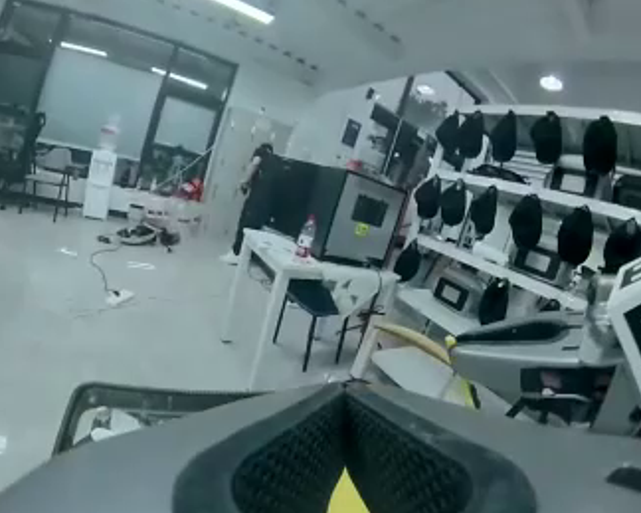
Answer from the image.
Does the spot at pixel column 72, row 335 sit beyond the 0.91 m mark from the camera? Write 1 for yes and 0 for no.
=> 1
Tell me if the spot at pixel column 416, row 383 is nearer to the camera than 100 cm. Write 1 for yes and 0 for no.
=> 0
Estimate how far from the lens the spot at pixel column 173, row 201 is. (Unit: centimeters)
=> roughly 368.4 cm
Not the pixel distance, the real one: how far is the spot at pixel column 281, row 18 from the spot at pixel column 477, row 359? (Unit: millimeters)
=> roughly 3874 mm
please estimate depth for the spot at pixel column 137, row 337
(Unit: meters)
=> roughly 1.591 m
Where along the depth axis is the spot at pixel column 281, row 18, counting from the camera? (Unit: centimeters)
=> roughly 282.8 cm
